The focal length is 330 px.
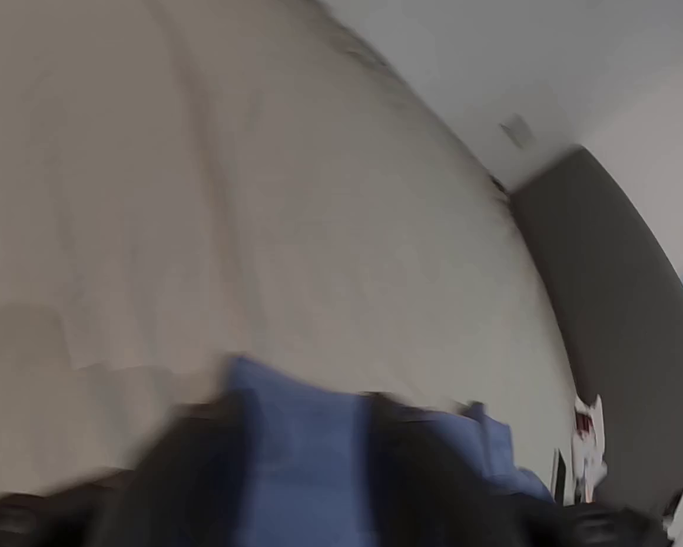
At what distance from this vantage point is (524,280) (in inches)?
33.45

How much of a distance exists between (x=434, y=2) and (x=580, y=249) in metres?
1.12

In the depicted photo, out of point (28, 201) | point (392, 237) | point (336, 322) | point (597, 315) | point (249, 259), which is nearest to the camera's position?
point (28, 201)

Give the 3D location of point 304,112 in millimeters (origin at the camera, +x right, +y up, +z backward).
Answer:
(-46, 210, -402)

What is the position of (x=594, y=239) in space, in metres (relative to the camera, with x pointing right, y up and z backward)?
(1.036, 0.114, -1.121)

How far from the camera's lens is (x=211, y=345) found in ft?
0.60

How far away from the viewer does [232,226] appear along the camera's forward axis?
0.23 meters

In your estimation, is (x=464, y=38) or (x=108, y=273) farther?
(x=464, y=38)

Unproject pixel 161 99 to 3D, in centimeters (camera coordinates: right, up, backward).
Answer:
(-15.5, 15.0, -23.6)

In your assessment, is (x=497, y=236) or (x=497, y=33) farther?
(x=497, y=33)

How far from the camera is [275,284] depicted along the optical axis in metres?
0.24

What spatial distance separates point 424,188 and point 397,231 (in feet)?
0.69

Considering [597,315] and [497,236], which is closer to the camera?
[497,236]

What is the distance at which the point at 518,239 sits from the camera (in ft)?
3.55

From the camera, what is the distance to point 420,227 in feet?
1.56

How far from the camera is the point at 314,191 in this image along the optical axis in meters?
0.33

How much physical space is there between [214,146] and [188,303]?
147 millimetres

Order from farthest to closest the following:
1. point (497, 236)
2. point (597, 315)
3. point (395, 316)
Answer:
point (597, 315)
point (497, 236)
point (395, 316)

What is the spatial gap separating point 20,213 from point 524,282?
39.42 inches

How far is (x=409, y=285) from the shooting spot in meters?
0.37

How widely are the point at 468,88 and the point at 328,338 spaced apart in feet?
4.50

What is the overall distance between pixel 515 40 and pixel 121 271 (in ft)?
4.95

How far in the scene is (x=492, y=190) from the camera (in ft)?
3.88
